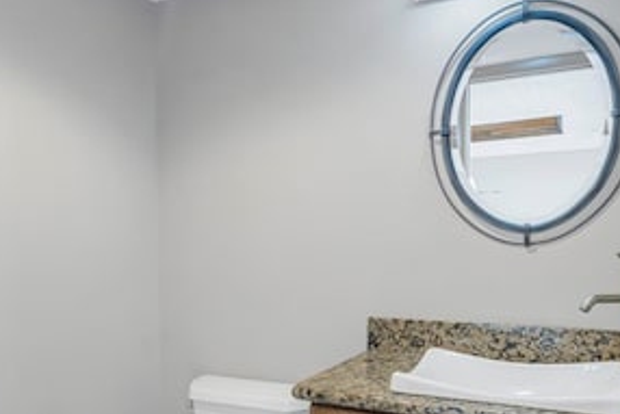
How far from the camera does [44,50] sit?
6.06 feet

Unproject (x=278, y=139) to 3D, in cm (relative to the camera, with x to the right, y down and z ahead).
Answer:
(-12, -22, 215)

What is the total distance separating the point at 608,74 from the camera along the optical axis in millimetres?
1799

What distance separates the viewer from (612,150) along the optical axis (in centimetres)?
178

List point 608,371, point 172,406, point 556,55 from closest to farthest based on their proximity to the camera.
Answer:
1. point 608,371
2. point 556,55
3. point 172,406

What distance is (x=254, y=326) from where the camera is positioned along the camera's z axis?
6.96 feet

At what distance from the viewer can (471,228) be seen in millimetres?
1891

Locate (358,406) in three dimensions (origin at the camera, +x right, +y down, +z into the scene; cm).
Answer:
(10, 45, 135)

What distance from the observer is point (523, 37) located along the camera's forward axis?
74.6 inches

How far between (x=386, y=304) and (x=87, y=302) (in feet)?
3.21

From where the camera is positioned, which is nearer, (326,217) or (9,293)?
(9,293)

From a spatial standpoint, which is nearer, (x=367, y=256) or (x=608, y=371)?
(x=608, y=371)

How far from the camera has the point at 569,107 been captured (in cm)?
185

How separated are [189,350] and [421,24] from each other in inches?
52.8

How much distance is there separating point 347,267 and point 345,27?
0.77 meters

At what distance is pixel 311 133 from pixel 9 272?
106 centimetres

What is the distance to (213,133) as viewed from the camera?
225cm

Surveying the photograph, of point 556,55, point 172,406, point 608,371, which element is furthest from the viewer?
point 172,406

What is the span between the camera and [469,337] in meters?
1.84

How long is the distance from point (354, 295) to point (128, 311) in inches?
31.9

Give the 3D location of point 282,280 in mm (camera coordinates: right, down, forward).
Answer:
(-102, 261, 2098)

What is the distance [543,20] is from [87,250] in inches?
59.6
